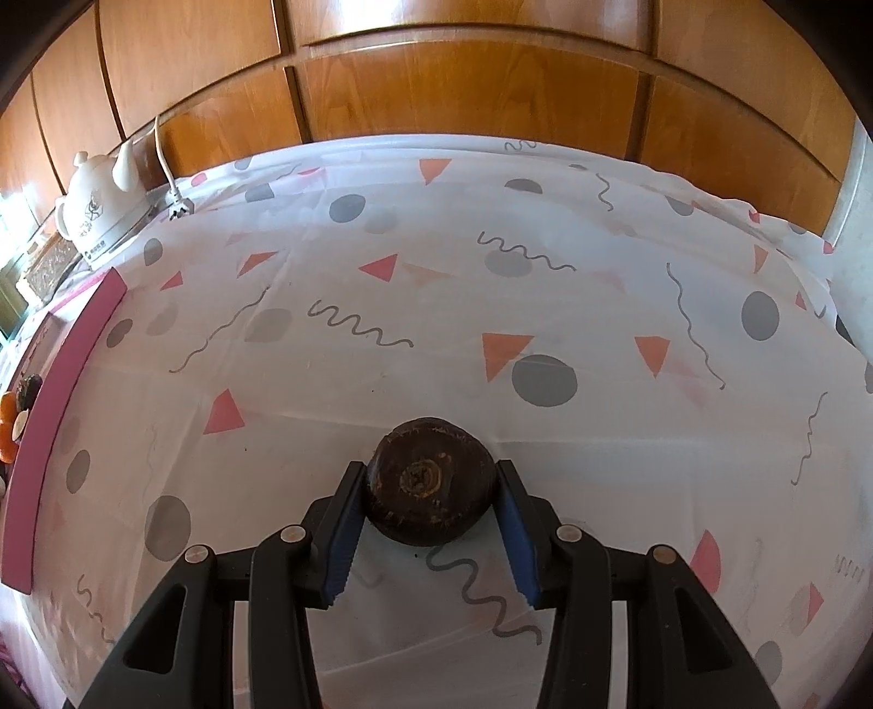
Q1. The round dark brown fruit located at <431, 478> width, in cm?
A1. Around 4.0 centimeters

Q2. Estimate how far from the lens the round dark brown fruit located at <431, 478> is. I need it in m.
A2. Around 0.100 meters

